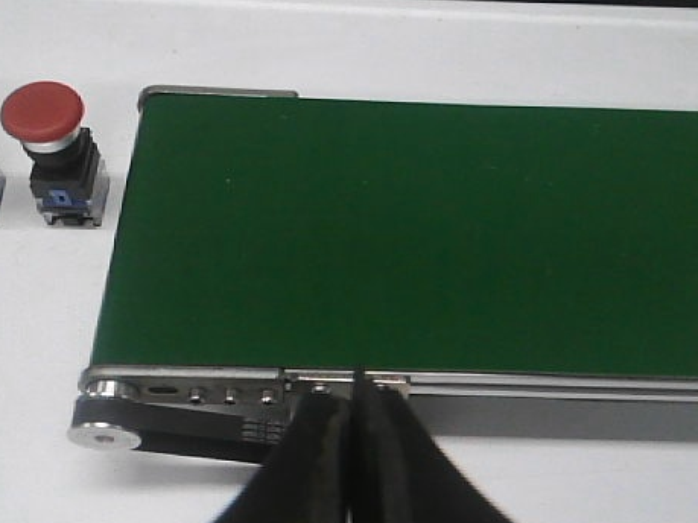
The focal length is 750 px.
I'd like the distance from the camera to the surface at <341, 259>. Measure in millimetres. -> 332 mm
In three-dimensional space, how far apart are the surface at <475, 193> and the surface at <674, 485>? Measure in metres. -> 0.167 m
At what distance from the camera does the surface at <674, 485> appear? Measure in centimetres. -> 35.6 cm
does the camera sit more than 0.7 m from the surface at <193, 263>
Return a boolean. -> false
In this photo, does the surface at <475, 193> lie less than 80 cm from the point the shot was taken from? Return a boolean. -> true
